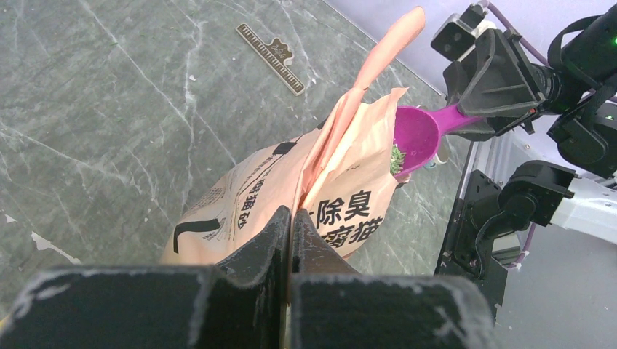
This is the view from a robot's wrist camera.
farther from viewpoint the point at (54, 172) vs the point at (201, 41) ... The point at (201, 41)
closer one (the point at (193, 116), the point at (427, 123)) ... The point at (427, 123)
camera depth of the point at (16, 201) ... 306 mm
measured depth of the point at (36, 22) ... 385 mm
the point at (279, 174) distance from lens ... 180 mm
